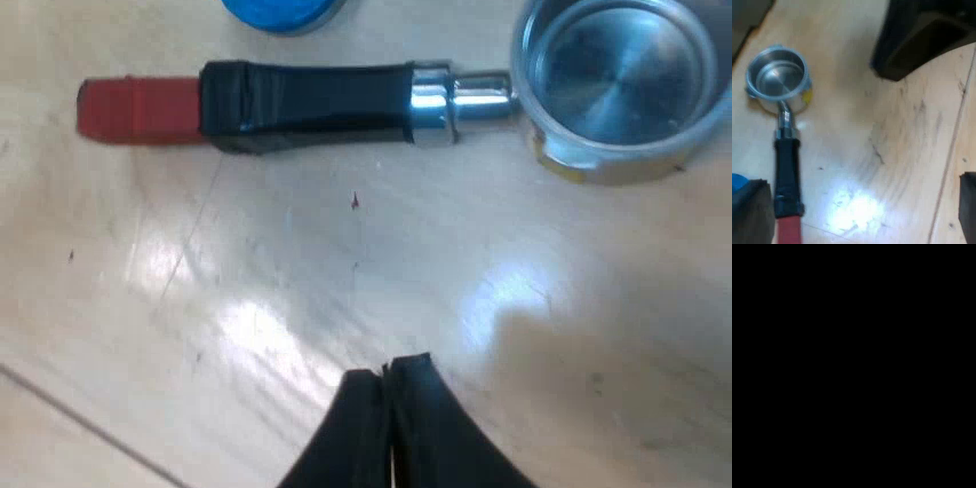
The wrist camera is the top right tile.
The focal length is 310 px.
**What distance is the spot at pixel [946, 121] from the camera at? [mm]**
339

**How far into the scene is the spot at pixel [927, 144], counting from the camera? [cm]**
32.7

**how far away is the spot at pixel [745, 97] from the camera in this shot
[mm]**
323

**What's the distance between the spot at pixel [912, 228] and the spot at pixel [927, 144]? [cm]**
8.8

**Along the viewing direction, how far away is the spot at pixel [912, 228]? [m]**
0.295

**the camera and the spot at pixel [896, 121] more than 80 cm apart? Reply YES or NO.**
NO

